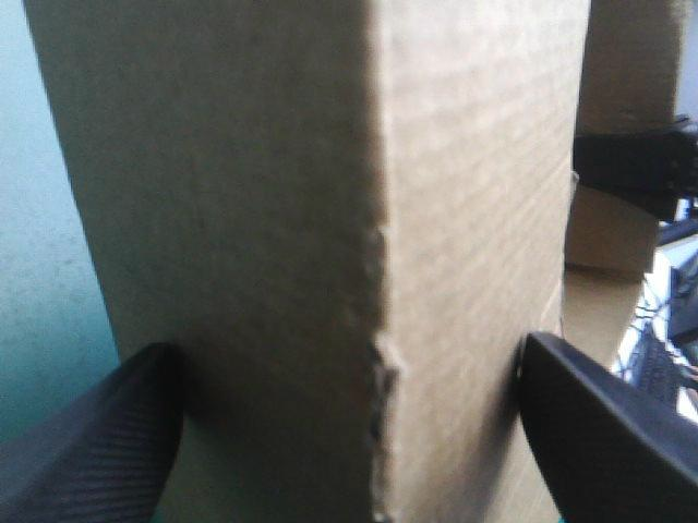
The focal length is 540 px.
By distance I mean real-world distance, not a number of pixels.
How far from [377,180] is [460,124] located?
0.80 inches

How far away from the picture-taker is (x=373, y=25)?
0.059 meters

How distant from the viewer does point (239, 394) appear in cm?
10.4

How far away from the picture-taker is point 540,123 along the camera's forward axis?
4.21 inches

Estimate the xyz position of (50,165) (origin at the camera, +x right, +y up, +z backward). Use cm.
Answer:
(-20.8, 4.9, -38.5)

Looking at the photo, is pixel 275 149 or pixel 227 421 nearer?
pixel 275 149

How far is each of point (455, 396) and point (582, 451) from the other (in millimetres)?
24

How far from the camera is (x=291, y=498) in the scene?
3.97 inches

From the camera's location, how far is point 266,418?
0.099m

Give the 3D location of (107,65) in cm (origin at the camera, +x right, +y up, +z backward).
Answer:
(-4.5, 3.2, -10.3)

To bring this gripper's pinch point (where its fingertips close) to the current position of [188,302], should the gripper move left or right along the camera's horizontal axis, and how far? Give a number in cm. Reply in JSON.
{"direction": "left", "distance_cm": 3.3}

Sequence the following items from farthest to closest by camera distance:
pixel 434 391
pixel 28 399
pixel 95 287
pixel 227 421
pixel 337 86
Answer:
pixel 95 287 > pixel 28 399 > pixel 227 421 > pixel 434 391 > pixel 337 86

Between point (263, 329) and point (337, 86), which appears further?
point (263, 329)

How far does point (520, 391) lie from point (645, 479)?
4.5 centimetres

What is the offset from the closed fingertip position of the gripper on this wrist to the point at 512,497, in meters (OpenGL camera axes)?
(0.039, -0.033, -0.014)

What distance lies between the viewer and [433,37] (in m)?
0.067

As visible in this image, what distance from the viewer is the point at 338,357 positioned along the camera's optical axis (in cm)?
7.8

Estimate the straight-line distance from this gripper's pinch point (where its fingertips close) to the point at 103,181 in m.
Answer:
0.071

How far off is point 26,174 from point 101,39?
12.54 inches

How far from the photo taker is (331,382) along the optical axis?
8.1cm

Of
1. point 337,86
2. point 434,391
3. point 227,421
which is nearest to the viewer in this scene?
point 337,86

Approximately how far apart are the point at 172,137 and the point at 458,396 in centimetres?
6.6

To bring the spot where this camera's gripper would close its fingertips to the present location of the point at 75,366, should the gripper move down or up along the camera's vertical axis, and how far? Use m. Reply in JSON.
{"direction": "down", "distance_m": 0.051}

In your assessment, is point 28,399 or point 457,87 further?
point 28,399

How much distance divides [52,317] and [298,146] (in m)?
0.330

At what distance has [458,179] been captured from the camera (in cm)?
8.0

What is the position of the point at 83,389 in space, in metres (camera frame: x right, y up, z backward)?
(-0.162, -0.096, -0.337)
